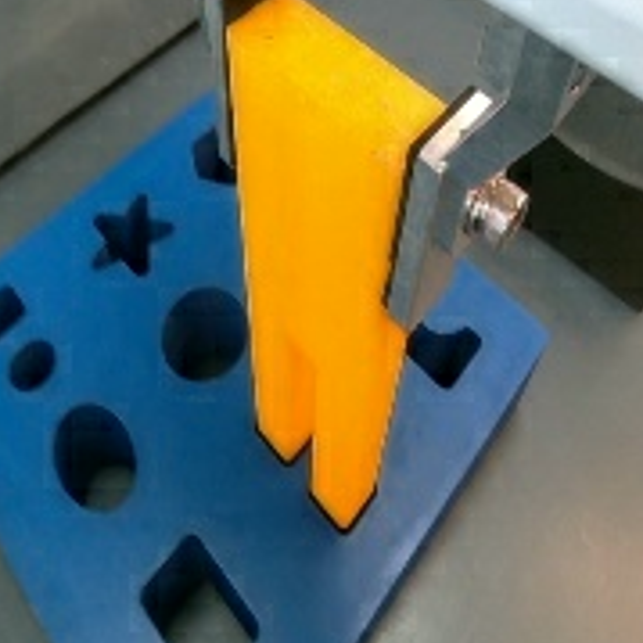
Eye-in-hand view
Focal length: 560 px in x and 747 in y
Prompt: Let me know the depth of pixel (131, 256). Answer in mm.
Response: Approx. 321mm

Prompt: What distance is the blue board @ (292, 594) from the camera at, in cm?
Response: Approx. 22.0cm

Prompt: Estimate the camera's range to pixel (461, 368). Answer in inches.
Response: Approx. 11.6in

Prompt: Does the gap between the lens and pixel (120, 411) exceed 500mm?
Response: No

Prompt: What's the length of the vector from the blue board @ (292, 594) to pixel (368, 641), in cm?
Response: Approx. 5.9cm

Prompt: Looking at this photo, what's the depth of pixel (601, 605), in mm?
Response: Approx. 272mm

